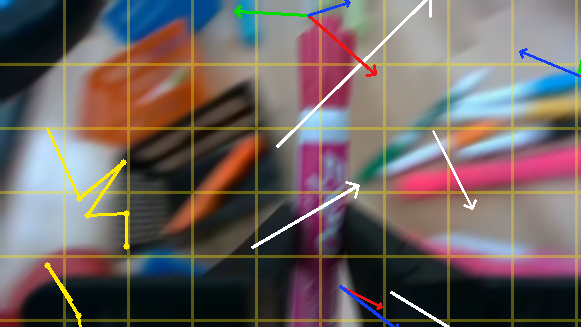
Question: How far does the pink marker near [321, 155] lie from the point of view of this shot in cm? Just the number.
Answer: 9.1

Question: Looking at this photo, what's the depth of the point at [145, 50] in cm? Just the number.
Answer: 36.4

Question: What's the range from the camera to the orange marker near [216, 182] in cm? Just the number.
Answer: 27.2

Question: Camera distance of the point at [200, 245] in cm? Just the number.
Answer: 26.9

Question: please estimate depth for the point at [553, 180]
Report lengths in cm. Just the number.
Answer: 19.6

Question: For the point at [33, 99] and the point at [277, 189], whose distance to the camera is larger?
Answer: point at [33, 99]

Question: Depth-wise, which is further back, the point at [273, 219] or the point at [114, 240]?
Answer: point at [114, 240]

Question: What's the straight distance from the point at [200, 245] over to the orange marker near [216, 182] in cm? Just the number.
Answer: 6.0

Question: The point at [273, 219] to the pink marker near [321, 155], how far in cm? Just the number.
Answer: 2.5

